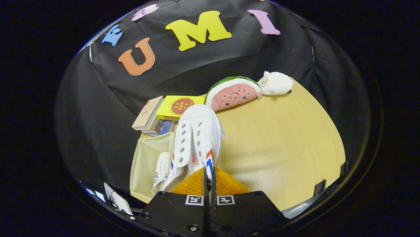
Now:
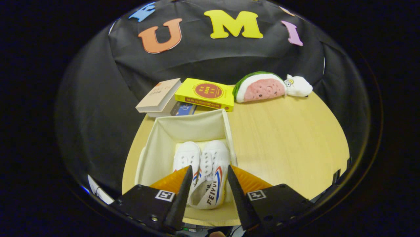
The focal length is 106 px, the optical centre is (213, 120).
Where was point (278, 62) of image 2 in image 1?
[256, 59]
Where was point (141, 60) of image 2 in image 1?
[129, 83]
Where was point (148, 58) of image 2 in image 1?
[134, 80]
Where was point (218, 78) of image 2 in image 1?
[197, 88]
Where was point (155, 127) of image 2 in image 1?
[139, 146]
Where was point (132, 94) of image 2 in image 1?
[131, 111]
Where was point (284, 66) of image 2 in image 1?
[265, 62]
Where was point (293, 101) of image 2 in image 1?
[270, 101]
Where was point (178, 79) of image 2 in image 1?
[161, 97]
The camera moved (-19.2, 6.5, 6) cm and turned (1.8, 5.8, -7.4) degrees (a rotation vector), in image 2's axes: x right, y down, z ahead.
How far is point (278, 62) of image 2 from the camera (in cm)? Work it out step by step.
Same point in image 1: (256, 59)
Lens distortion: too large to triangulate
Depth ≈ 56.0 cm
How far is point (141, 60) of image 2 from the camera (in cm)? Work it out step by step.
Same point in image 1: (129, 83)
Lens distortion: too large to triangulate
Depth ≈ 51.0 cm
